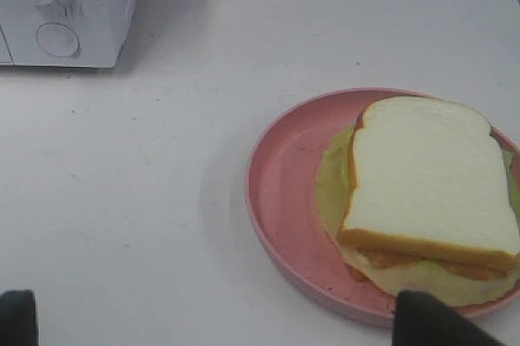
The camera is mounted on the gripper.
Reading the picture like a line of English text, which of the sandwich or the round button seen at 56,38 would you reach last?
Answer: the sandwich
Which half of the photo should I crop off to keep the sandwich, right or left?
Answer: left
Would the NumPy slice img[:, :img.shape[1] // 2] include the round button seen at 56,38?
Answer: yes
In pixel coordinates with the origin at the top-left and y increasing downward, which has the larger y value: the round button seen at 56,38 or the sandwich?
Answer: the sandwich
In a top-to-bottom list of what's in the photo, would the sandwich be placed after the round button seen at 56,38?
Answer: yes
